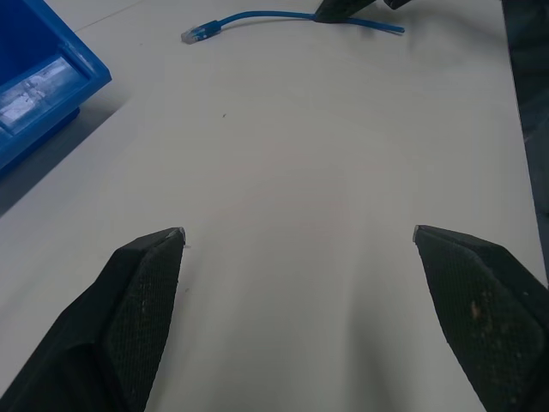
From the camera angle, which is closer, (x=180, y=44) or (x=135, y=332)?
(x=135, y=332)

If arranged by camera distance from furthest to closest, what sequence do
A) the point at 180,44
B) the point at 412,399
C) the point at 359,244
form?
the point at 180,44, the point at 359,244, the point at 412,399

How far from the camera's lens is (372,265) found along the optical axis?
160 mm

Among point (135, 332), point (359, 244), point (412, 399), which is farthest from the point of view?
point (359, 244)

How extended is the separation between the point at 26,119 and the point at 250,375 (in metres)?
0.160

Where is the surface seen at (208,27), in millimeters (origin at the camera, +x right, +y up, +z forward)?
(-59, 159, 298)

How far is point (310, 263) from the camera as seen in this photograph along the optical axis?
6.30 inches

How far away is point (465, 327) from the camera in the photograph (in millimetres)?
75

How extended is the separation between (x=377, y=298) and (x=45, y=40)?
9.22 inches

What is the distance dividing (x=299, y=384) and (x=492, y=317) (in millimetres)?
82

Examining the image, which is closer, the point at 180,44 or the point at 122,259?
the point at 122,259

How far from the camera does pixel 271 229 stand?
17.1 centimetres

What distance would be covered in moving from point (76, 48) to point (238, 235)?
0.470 ft

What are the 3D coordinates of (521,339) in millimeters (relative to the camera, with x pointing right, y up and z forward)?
(44, -24, 60)

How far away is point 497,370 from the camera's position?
0.065m

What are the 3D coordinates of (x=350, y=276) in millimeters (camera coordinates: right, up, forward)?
(35, -32, 156)

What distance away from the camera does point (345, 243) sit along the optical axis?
0.168 meters

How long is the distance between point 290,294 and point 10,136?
0.149m

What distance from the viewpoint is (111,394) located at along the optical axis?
0.060 m

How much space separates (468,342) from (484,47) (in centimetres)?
34.8

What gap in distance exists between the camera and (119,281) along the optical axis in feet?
0.221

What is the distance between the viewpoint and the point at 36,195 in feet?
0.585

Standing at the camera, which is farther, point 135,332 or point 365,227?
point 365,227
